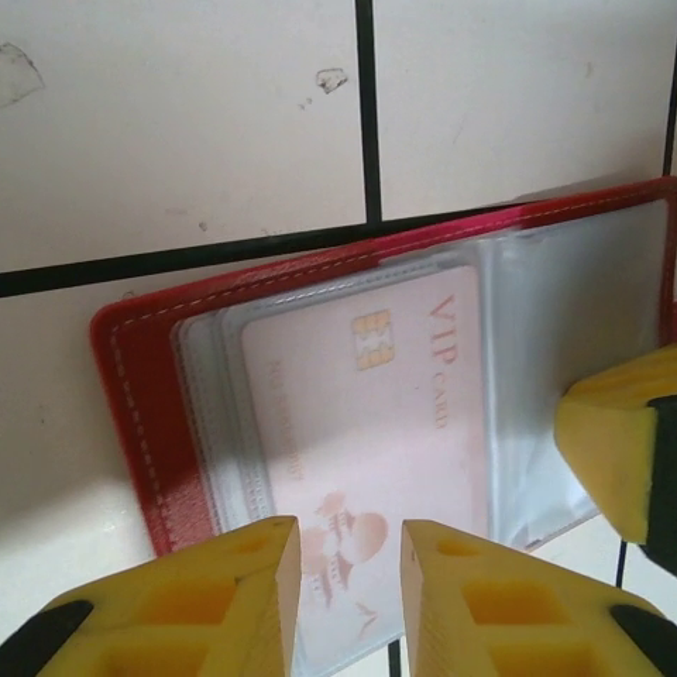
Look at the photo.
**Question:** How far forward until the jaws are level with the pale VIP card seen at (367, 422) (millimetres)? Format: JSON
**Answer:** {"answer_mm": 33}

